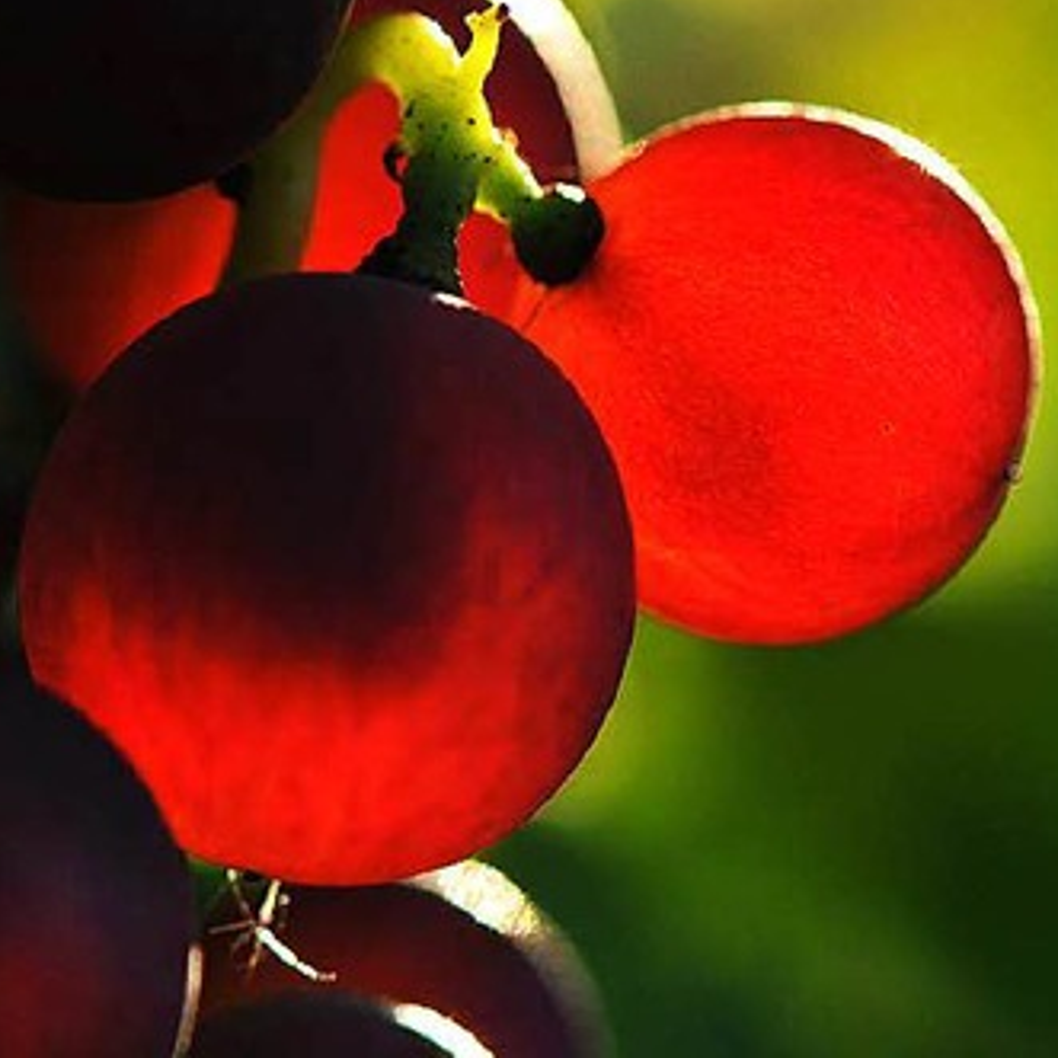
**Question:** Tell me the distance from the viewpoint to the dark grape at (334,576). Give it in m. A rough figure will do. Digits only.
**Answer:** 0.12

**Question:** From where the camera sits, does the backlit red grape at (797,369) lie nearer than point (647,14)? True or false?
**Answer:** True.

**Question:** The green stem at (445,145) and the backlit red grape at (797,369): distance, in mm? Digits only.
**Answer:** 14

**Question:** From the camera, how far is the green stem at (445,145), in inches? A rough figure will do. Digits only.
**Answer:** 5

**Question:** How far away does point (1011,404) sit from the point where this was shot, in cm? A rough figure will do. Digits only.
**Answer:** 14

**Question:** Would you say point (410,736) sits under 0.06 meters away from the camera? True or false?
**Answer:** False.

